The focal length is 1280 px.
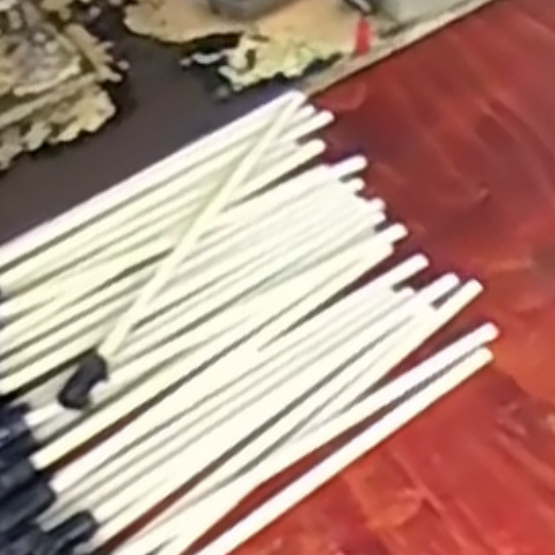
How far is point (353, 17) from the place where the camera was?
0.66m

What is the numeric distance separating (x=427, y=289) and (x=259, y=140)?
0.390ft

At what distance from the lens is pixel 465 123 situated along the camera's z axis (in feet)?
2.02

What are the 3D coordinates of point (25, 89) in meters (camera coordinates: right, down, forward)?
(-0.119, -0.090, 0.613)

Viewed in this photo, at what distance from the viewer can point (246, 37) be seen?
65.7 centimetres

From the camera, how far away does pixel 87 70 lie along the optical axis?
2.059 ft

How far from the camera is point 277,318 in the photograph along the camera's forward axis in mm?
541

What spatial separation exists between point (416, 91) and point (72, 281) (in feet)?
0.65

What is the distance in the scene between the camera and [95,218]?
0.58 meters

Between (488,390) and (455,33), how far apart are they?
229 mm

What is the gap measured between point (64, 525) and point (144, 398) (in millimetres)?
62

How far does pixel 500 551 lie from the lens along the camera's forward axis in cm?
46.4

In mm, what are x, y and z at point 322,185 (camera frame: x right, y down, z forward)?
(21, -43, 590)

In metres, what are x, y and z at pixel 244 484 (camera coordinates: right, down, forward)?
(-0.012, 0.078, 0.490)

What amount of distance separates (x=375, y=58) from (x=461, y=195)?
0.11 m

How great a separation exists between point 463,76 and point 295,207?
0.12 m

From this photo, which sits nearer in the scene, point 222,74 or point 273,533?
point 273,533

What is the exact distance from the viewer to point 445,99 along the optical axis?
2.060ft

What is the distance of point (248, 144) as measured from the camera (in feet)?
1.99
